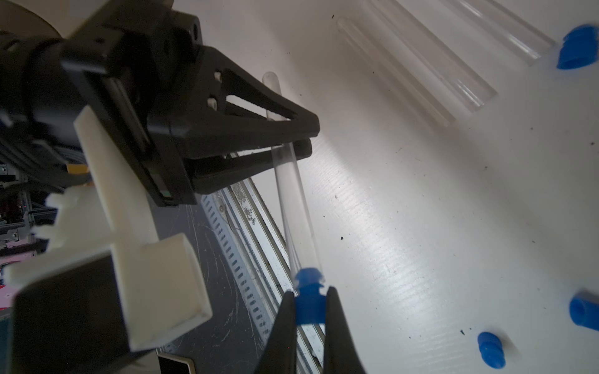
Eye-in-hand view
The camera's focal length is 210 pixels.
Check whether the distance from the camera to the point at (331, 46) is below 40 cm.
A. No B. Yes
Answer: B
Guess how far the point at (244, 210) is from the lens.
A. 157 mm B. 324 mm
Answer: B
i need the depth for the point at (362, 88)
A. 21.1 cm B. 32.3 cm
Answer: A
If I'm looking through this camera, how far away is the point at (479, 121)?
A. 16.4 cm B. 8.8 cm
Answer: A
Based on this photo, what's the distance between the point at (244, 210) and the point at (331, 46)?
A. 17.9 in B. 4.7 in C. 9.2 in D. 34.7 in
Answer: C
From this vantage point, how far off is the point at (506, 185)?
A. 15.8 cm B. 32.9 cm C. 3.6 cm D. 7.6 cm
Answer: A
